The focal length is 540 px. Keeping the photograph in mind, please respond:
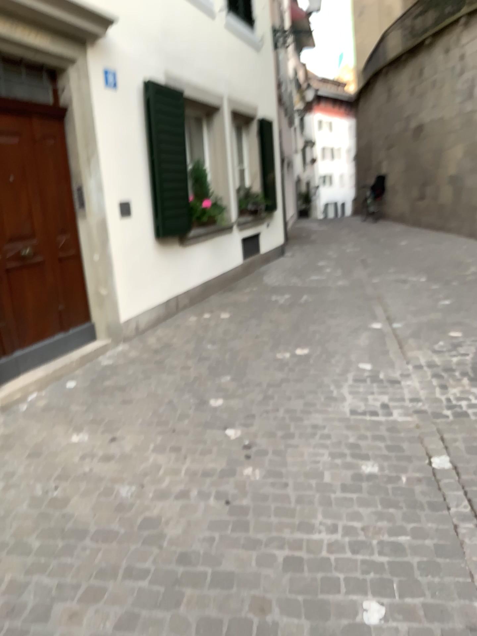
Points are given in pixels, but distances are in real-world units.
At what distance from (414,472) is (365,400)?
2.98 feet

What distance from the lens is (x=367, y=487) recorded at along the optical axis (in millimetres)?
2578

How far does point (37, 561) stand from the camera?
216cm

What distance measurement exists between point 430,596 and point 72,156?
157 inches

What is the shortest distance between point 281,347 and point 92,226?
76.5 inches

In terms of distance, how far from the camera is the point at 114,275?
490 cm

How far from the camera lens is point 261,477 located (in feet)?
8.87

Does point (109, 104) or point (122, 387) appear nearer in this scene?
point (122, 387)

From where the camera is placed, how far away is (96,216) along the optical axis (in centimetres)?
461

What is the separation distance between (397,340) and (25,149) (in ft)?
11.2

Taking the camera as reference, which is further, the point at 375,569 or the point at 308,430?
the point at 308,430

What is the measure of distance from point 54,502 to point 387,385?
7.64ft

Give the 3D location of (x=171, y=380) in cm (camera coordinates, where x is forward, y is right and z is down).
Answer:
(404, -51, 48)

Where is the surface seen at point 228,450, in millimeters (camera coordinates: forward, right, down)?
(2988, -61, 746)

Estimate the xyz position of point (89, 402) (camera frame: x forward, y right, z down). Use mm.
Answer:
(3688, -1034, 595)

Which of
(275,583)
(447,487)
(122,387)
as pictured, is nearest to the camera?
(275,583)

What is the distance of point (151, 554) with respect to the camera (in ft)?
7.13

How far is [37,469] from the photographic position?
9.34ft

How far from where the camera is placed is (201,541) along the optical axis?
223cm

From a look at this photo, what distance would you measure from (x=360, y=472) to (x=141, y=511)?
1097mm

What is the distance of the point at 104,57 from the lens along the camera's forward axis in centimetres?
465

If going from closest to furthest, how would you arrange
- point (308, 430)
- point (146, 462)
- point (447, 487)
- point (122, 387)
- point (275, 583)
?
1. point (275, 583)
2. point (447, 487)
3. point (146, 462)
4. point (308, 430)
5. point (122, 387)
